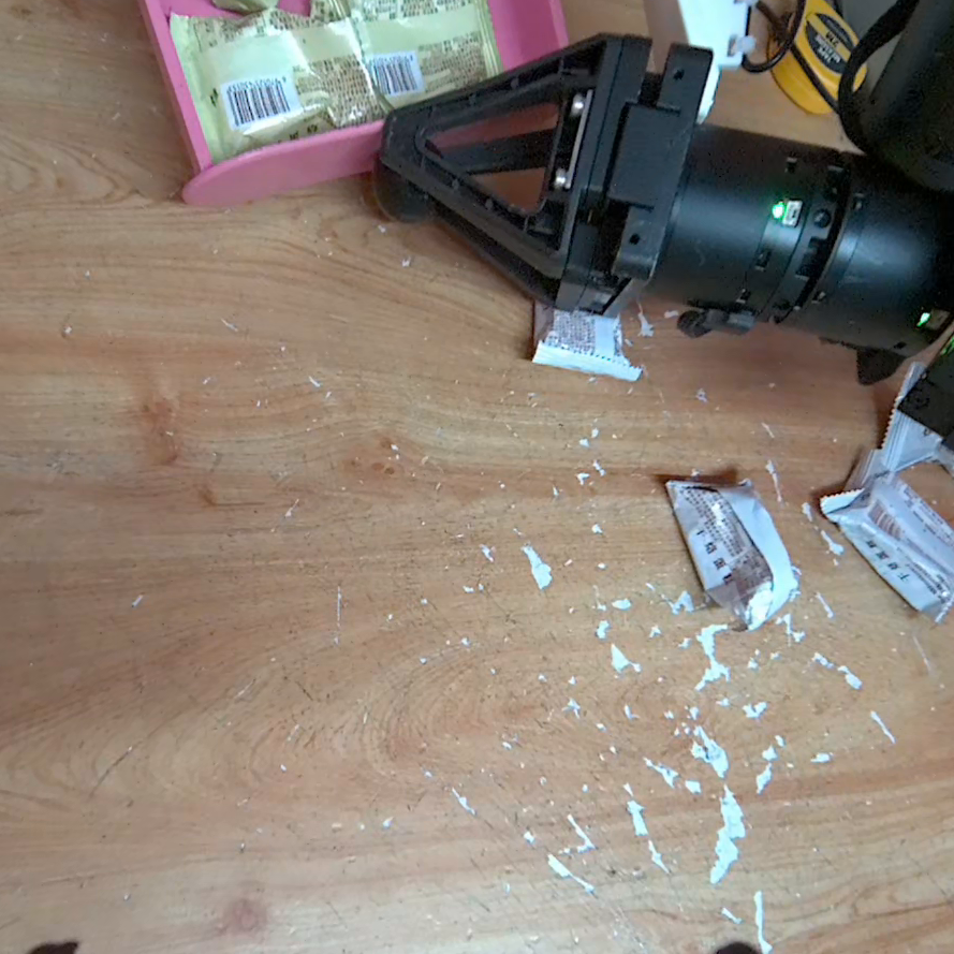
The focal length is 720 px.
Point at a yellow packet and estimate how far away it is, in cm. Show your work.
Location: (425, 32)
Edges: (362, 54), (491, 24)
Size in the image = sqrt((491 - 362)**2 + (54 - 24)**2) = 132 px
Physical size ~ 5.7 cm
Depth = focal length * physical size / size in the image = 720 * 5.7 / 132 = 31.1 cm
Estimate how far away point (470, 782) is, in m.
0.282
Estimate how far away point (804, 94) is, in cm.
44.3
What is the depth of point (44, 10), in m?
0.292
